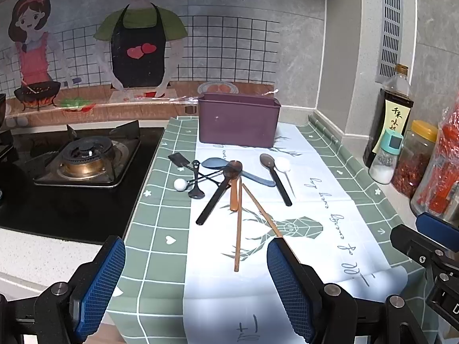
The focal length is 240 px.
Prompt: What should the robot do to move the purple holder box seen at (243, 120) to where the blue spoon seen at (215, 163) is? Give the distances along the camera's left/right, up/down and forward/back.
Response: left: 7.1 cm, down: 10.0 cm, back: 5.4 cm

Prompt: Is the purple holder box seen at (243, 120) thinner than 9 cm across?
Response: nope

